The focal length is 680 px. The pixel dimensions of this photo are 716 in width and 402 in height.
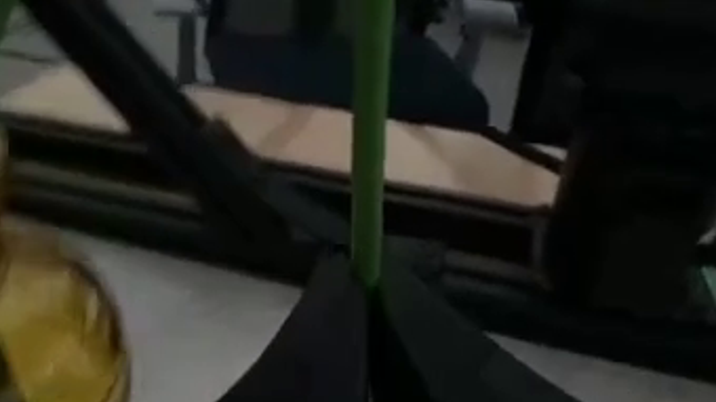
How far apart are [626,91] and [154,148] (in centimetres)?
16.7

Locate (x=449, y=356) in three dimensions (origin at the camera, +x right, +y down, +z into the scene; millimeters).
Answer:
(9, 16, 74)

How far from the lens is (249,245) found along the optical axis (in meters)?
0.279

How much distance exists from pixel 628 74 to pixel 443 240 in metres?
0.121

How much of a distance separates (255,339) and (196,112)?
90 mm

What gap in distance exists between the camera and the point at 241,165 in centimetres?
26.8

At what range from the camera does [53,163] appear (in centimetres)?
32.2

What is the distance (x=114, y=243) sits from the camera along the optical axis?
28.9 cm

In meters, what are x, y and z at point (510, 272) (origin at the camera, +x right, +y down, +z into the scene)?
(0.060, 0.028, 0.280)

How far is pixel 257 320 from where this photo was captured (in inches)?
10.19

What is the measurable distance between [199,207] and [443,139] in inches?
6.79

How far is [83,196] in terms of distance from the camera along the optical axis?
30.0cm

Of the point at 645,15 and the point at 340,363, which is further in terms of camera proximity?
the point at 645,15

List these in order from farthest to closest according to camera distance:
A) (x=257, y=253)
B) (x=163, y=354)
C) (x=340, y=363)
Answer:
1. (x=257, y=253)
2. (x=163, y=354)
3. (x=340, y=363)

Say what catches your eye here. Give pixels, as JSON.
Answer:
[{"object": "thin green stem", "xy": [371, 245]}]

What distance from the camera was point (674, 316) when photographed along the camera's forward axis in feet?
0.856

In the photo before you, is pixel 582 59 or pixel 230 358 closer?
pixel 582 59

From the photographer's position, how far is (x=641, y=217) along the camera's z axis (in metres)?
0.242
